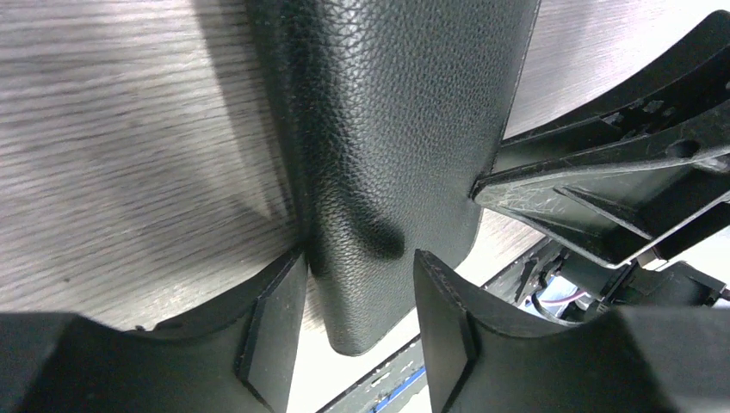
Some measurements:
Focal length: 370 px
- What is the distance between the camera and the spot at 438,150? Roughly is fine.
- 14 centimetres
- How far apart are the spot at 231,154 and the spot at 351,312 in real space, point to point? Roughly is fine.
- 9 centimetres
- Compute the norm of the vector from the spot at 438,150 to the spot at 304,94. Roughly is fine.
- 6 centimetres
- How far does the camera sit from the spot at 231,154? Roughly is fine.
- 11 centimetres
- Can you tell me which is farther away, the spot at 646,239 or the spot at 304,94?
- the spot at 646,239
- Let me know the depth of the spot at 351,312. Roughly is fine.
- 16 centimetres
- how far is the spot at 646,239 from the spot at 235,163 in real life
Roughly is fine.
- 18 centimetres
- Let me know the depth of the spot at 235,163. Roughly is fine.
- 11 centimetres
